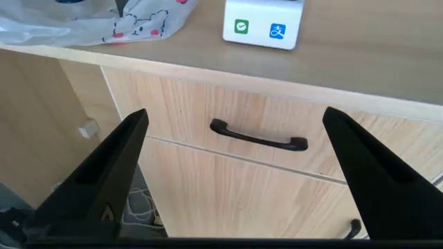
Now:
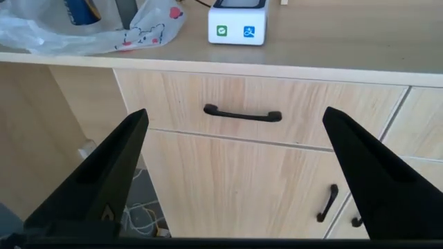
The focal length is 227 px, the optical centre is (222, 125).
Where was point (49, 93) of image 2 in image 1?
[48, 69]
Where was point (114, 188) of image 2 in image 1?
on the gripper
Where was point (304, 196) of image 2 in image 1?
[318, 223]
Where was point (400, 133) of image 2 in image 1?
out of view
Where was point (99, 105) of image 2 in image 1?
[100, 85]
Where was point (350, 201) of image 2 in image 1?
hidden
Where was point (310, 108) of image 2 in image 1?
hidden
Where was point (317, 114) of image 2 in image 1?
hidden
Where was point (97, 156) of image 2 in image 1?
on the gripper
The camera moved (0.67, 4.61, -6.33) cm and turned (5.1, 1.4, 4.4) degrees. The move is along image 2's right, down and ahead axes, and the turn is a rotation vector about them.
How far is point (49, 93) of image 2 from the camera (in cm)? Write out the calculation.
Same point in image 1: (48, 69)
Lens distortion: small
Without the rotation = (48, 69) rotated by (-5.1, -1.4, -4.4) degrees = (39, 103)
Parallax in x = 39 − 49 = -10 px
Pixels from centre = 39 − 222 = -183 px
Depth = (focal length × move right − pixels from centre × move ahead) / parallax = (227 × 0.67 − (-183) × (-6.33)) / (-10) = (152.09 − 1158.39) / (-10) = -1006.3 / (-10) = 100.6 cm
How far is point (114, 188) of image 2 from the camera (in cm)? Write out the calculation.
Same point in image 1: it moves with the camera, so can't triangulate
Depth by eye ≈ 8.0 cm
